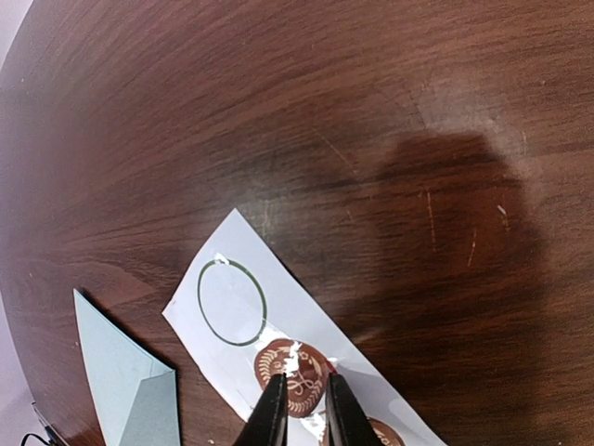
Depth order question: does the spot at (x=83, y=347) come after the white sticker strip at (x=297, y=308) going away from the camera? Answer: Yes
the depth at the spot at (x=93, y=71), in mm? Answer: The spot at (x=93, y=71) sits about 153 millimetres away.
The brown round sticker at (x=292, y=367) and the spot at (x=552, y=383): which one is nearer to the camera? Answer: It looks like the spot at (x=552, y=383) is nearer.
